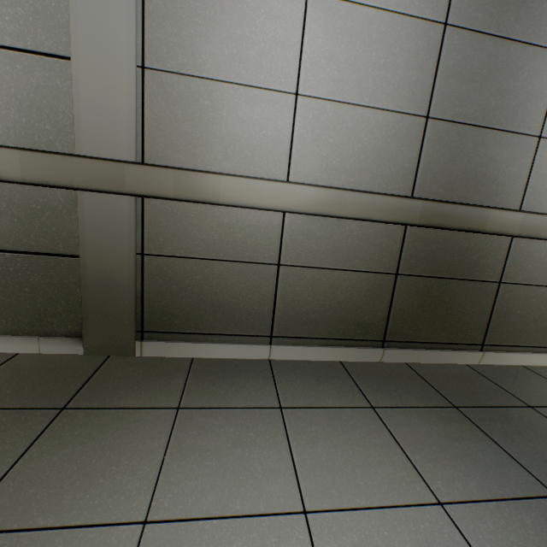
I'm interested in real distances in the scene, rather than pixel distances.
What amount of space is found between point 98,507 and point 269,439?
0.62 meters

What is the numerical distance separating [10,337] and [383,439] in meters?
2.10

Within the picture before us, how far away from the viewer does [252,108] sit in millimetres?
1521

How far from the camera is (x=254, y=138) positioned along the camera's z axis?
156 cm

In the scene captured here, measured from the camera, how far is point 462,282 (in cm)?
194

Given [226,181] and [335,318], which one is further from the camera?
[335,318]

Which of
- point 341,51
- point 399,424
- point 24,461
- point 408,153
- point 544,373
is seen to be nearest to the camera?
point 24,461

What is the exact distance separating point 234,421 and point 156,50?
1880 mm

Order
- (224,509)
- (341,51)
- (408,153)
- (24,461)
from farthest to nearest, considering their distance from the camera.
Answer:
(408,153) > (341,51) > (24,461) > (224,509)

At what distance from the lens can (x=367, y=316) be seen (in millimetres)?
1898

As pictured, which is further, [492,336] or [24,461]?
[492,336]

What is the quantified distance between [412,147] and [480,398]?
1.58 metres

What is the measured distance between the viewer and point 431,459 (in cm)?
117

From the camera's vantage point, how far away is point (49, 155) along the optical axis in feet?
4.60

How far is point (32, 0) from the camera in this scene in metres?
1.30

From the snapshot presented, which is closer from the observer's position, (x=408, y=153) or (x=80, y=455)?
(x=80, y=455)

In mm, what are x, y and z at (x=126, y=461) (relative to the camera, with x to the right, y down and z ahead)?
(-546, 698, 1013)

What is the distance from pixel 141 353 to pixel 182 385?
16.8 inches

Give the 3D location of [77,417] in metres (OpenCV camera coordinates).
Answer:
(-0.86, 0.63, 1.19)

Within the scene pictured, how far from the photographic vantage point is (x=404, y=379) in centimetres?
177

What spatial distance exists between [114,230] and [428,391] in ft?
6.80

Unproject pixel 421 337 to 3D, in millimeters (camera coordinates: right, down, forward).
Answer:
(1081, 464, 1994)

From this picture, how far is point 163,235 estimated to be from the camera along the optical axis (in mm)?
1603
